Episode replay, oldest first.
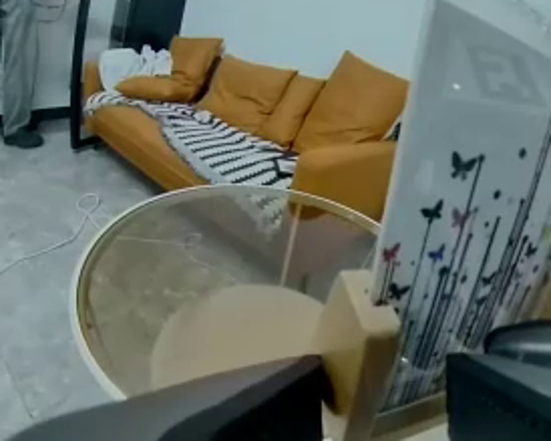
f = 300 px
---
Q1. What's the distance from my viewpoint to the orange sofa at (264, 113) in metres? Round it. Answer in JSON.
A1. {"result_m": 1.3}

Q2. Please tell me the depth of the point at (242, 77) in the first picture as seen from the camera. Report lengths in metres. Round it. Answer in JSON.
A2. {"result_m": 1.4}

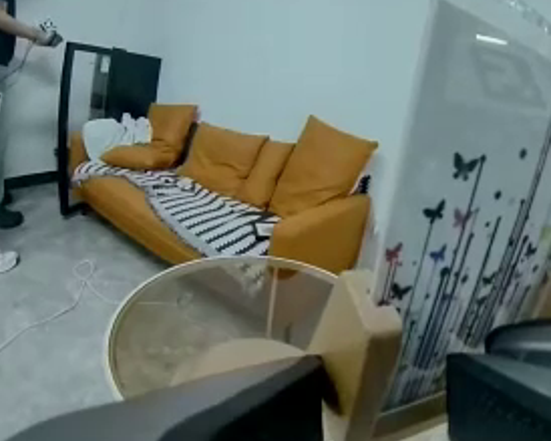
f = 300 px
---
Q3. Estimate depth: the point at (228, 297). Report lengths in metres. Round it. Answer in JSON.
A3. {"result_m": 0.9}

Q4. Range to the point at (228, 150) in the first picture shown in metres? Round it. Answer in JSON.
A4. {"result_m": 1.1}

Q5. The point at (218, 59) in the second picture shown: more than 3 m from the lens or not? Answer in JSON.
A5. {"result": false}

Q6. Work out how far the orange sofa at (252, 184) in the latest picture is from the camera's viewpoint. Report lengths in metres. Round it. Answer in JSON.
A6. {"result_m": 1.4}

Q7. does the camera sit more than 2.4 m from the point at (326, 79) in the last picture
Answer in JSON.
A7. {"result": false}

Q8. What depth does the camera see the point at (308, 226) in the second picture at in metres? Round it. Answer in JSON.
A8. {"result_m": 0.9}

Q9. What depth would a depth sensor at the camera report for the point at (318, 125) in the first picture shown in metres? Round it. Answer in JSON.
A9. {"result_m": 1.2}

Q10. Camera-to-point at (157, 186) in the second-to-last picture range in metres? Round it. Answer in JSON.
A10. {"result_m": 1.5}

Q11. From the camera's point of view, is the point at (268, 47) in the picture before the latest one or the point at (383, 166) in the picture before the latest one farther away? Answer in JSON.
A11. {"result": "point at (268, 47) in the picture before the latest one"}

